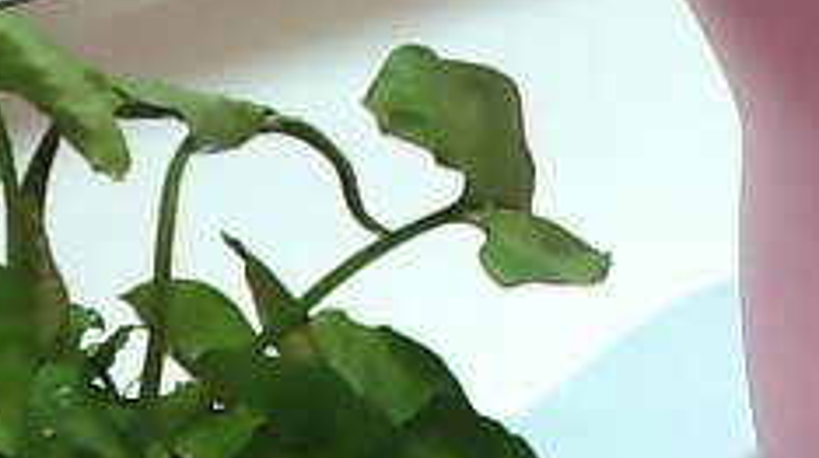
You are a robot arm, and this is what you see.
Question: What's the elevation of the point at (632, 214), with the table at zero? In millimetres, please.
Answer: Approximately 0 millimetres.

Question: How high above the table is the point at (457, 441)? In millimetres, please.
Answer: Approximately 208 millimetres.

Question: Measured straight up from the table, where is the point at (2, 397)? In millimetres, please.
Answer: Approximately 214 millimetres.

